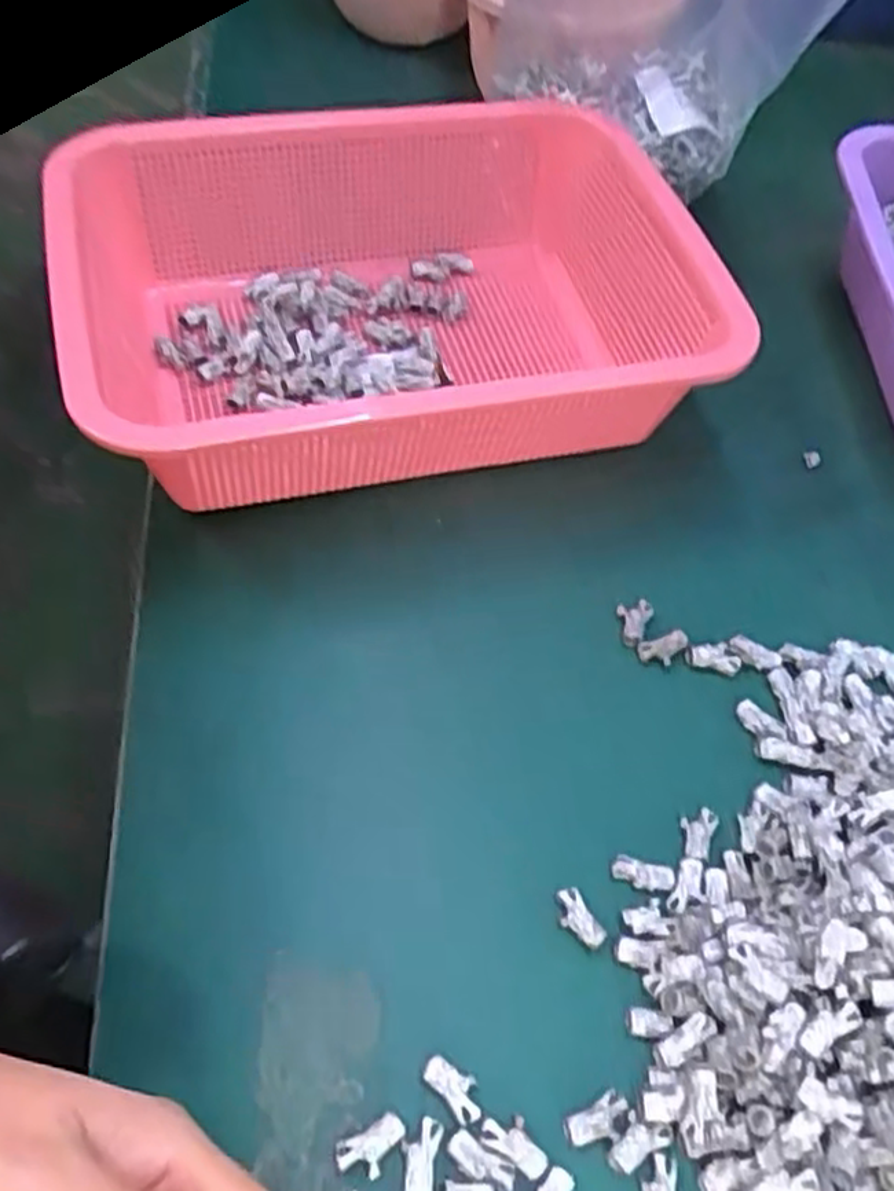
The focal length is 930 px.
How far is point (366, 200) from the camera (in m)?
0.408
